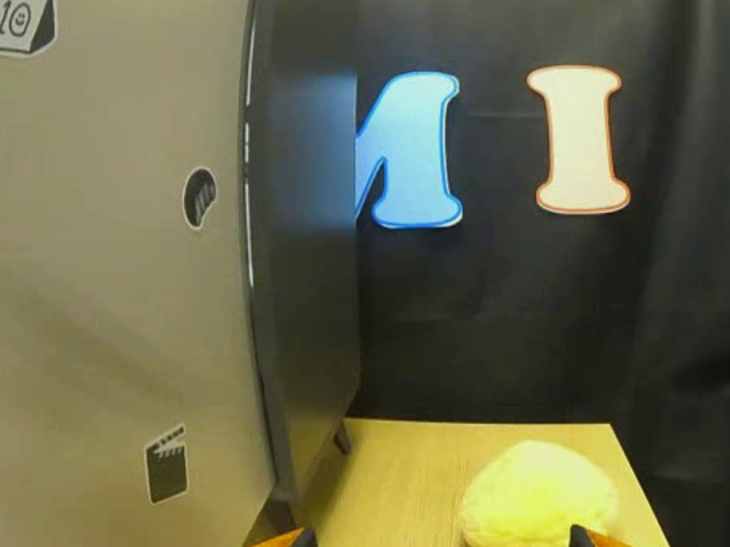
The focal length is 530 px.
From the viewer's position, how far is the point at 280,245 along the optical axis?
389 mm

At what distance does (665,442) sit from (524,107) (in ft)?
2.147

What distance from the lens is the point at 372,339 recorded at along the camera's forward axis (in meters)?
0.742

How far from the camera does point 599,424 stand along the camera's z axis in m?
0.709

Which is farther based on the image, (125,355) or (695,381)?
(695,381)

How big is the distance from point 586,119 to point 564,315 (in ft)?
1.156

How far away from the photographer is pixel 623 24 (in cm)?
70.3

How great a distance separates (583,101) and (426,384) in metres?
0.559

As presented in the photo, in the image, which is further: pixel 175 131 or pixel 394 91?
pixel 394 91

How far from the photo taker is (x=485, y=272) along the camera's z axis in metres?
0.723

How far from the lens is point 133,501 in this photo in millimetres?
218

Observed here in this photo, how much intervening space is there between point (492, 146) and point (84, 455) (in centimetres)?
68.8

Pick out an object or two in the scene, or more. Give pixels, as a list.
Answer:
- cabinet door (58,269)

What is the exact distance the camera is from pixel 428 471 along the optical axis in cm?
58.5

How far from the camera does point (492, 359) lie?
0.726 meters

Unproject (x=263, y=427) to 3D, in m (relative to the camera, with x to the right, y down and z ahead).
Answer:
(-0.084, 0.137, 0.385)

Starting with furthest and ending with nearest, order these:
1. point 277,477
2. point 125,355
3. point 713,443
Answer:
1. point 713,443
2. point 277,477
3. point 125,355

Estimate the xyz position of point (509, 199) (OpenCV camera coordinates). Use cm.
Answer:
(20.8, -12.7, 71.9)
